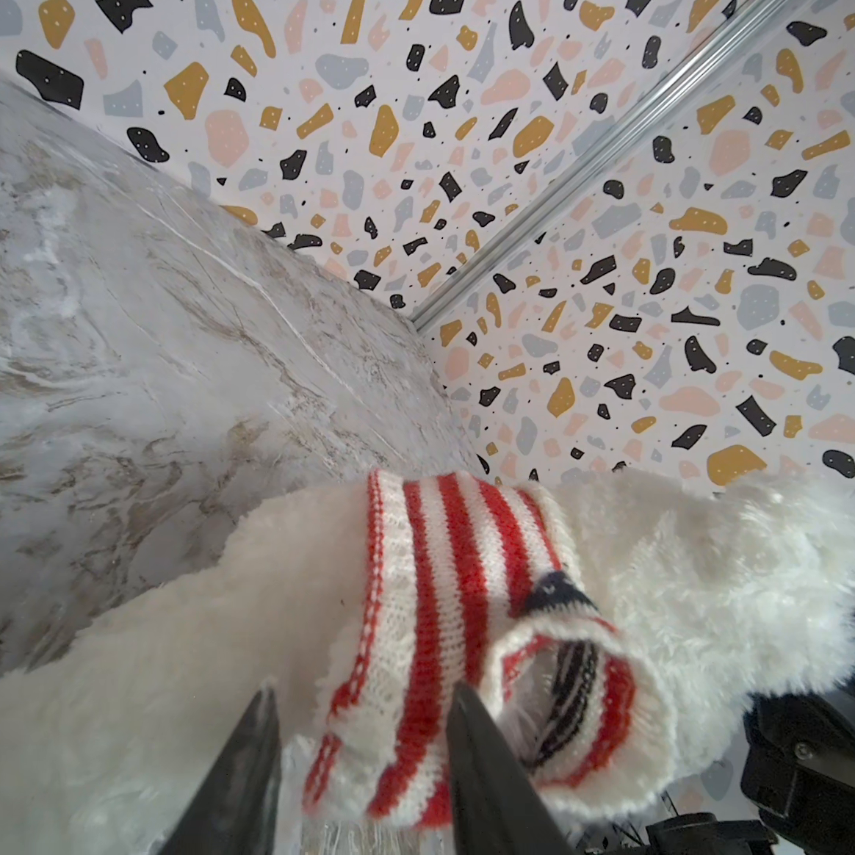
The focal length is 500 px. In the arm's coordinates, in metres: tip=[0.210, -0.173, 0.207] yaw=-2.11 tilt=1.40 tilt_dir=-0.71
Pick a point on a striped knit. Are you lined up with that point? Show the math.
Striped knit: pixel (430, 644)
Spot straight below the gripper: (146, 821)
Gap right in the image ≈ 0.022 m
Gap up in the image ≈ 0.022 m
Image right, in the arm's axes = (cos(yaw), sin(yaw)) = (cos(-2.11), sin(-2.11)) = (-0.513, -0.858)
Image up, in the arm's axes = (-sin(yaw), cos(yaw)) = (0.858, -0.513)
Move = gap right * image right + gap up * image up = 0.022 * (-0.513, -0.858) + 0.022 * (0.858, -0.513) = (0.008, -0.030) m
Target = tip + move = (0.210, -0.173) + (0.008, -0.030) = (0.218, -0.203) m
Distance to move = sqrt(0.008^2 + (-0.030)^2) = 0.031 m
Lined up (within 0.02 m)? 0.031 >= 0.02, so no
